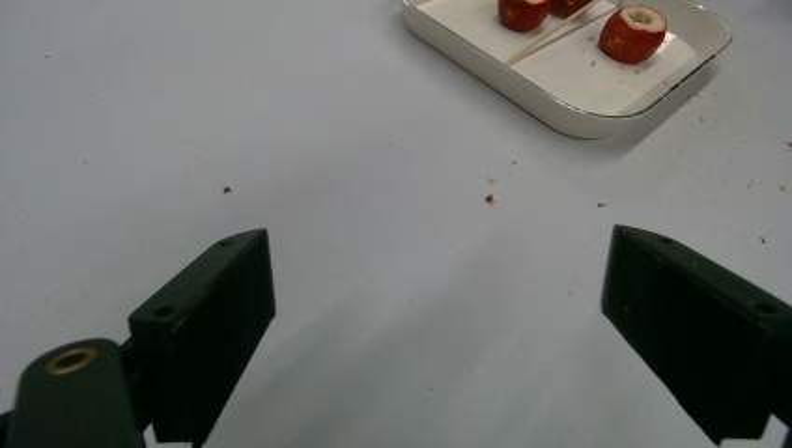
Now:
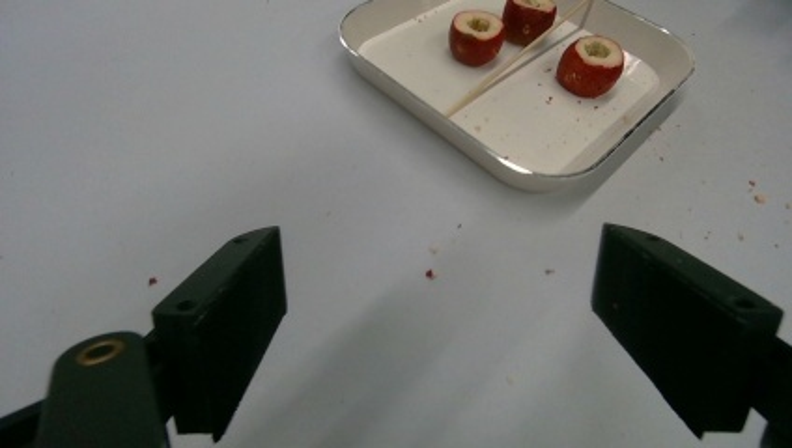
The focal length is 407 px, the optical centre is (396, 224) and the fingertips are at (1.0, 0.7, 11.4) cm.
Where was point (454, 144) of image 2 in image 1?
[507, 95]
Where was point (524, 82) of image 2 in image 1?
[568, 48]
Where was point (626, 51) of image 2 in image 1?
[667, 21]
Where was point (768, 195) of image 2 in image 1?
out of view
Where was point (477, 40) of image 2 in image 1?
[527, 3]
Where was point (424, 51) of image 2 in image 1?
[474, 17]
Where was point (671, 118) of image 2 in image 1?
[708, 87]
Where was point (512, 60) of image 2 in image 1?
[557, 27]
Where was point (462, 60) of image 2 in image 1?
[509, 25]
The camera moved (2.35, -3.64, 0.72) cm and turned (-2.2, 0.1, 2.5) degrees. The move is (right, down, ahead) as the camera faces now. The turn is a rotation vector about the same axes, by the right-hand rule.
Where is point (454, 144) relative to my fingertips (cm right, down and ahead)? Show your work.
Same point in image 1: (507, 95)
Lens distortion: small
Corrected for the turn = (507, 95) rotated by (2.2, -0.1, -2.5) degrees = (502, 73)
Disparity in y = 73 - 144 = -71 px
Pixels from centre = 73 - 224 = -151 px
Depth = (focal length · move down - pixels from centre · move ahead) / disparity = (407 · (-3.64) - (-151) · 0.72) / (-71) = (-1481.48 - (-108.72)) / (-71) = -1372.76 / (-71) = 19.3 cm
Right of the camera = (x - centre x) · depth / focal length = (454 - 396) · 19.3 / 407 = 2.8 cm
Down from the camera = (y - centre y) · depth / focal length = (144 - 224) · 19.3 / 407 = -3.8 cm
Offset = (right, down, depth) - fingertips = (2.8, -3.8, 19.3) - (1.0, 0.7, 11.4) = (1.8, -4.5, 7.9) cm
Between the fingers? no
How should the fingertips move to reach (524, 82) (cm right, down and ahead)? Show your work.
Same point in image 1: (568, 48)
Lens distortion: small
Corrected for the turn = (568, 48) rotated by (2.2, -0.1, -2.5) degrees = (562, 22)
Disparity in y = 22 - 82 = -60 px
Pixels from centre = 22 - 224 = -202 px
Depth = (focal length · move down - pixels from centre · move ahead) / disparity = (407 · (-3.64) - (-202) · 0.72) / (-60) = (-1481.48 - (-145.44)) / (-60) = -1336.04 / (-60) = 22.3 cm
Right of the camera = (x - centre x) · depth / focal length = (524 - 396) · 22.3 / 407 = 7.0 cm
Down from the camera = (y - centre y) · depth / focal length = (82 - 224) · 22.3 / 407 = -7.8 cm
Offset = (right, down, depth) - fingertips = (7.0, -7.8, 22.3) - (1.0, 0.7, 11.4) = (6.0, -8.5, 10.9) cm
Between the fingers? no
